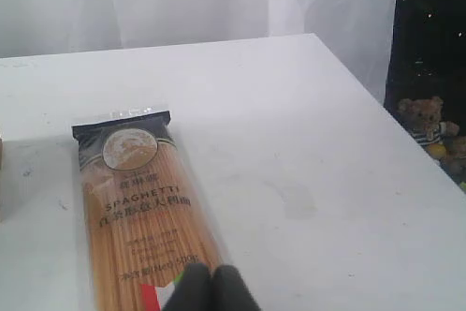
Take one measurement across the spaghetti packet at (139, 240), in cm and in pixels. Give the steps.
Actual size ≈ 8.8 cm
Endpoints: (90, 246), (210, 233)
Size in pixels = sqrt((210 - 90)^2 + (246 - 233)^2) = 121 px
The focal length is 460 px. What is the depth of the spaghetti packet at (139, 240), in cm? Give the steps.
Depth = focal length * actual size / size in pixels = 460 * 8.8 / 121 = 33.5 cm
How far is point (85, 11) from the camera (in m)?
0.74
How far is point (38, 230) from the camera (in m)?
0.38
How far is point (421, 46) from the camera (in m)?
2.13
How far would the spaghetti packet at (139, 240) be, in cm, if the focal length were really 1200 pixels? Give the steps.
Depth = focal length * actual size / size in pixels = 1200 * 8.8 / 121 = 87.3 cm
